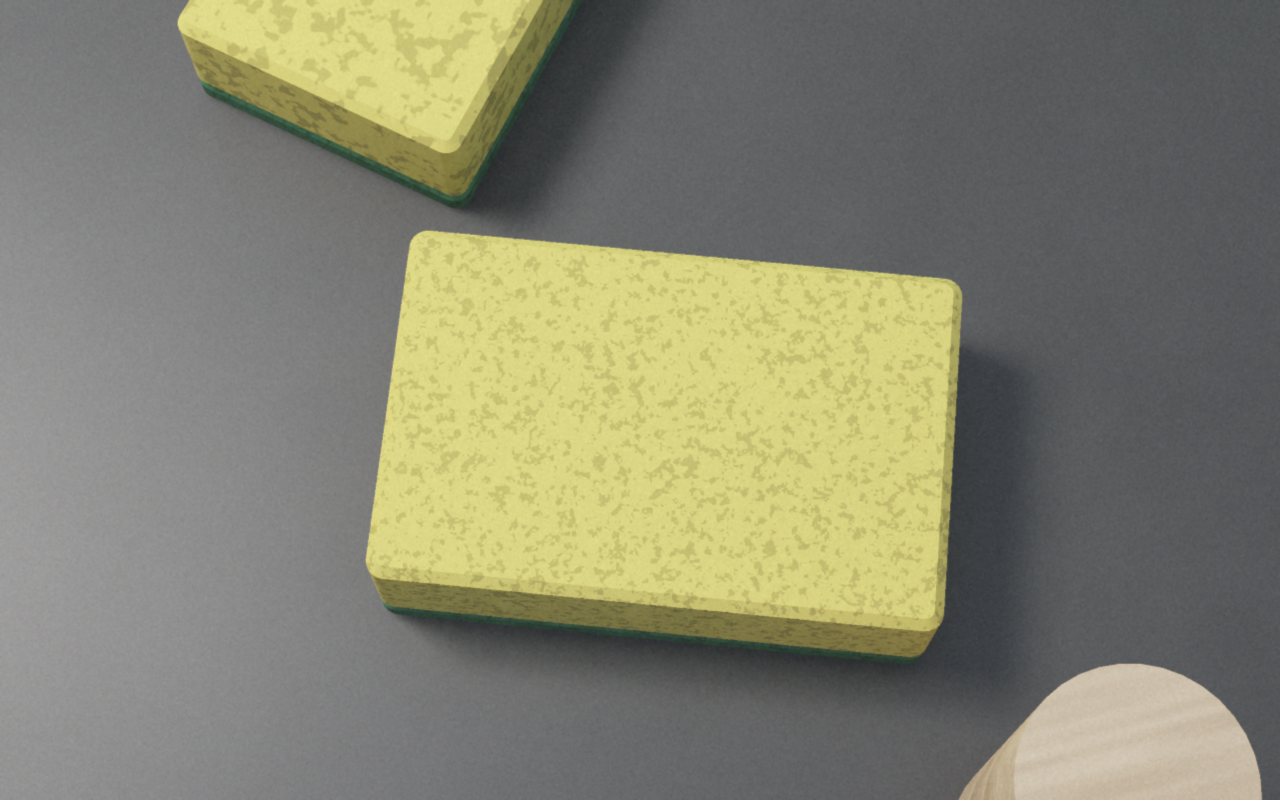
So how far is the spot at 871,384 from the spot at 678,379?
[A] 0.012 meters
[B] 0.038 meters
[C] 0.022 meters
[B]
Q: distance between the sponge at pixel 669,447 and the spot at 393,248?
[A] 0.177 meters
[B] 0.043 meters
[C] 0.088 meters
[C]
Estimate how far from the lens the sponge at pixel 669,447 is.
[A] 0.445 meters
[B] 0.317 meters
[C] 0.625 meters
[D] 0.226 meters
[A]
Tell me the distance from the viewpoint to the spot at 393,248.
[A] 0.303 meters
[B] 0.494 meters
[B]
